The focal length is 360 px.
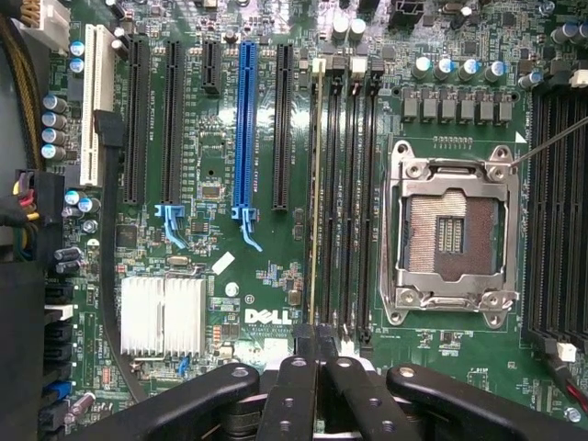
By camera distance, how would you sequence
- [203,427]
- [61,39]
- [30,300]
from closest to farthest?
[203,427]
[30,300]
[61,39]

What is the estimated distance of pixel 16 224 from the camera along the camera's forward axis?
15.5cm

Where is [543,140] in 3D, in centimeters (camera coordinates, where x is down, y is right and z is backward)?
(-4.7, 14.0, -20.0)

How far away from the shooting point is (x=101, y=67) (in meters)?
0.191

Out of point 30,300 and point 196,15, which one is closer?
point 30,300

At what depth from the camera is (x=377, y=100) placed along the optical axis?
20.1 cm

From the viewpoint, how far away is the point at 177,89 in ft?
0.661

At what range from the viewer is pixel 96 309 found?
20.7 centimetres

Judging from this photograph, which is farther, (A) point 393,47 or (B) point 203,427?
(A) point 393,47

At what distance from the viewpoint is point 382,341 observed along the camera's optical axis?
0.205m

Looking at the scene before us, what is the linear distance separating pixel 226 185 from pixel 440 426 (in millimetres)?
155

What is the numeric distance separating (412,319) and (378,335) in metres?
0.021

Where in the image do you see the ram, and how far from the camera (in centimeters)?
[316, 184], 19.9 centimeters

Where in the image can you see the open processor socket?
(452, 233)

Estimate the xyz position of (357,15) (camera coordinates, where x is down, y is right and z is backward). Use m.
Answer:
(-0.119, 0.037, -0.204)

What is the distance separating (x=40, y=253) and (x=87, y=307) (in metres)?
0.040

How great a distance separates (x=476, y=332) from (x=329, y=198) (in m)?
0.113

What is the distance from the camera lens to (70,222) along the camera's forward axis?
206 millimetres

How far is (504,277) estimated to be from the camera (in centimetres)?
20.1
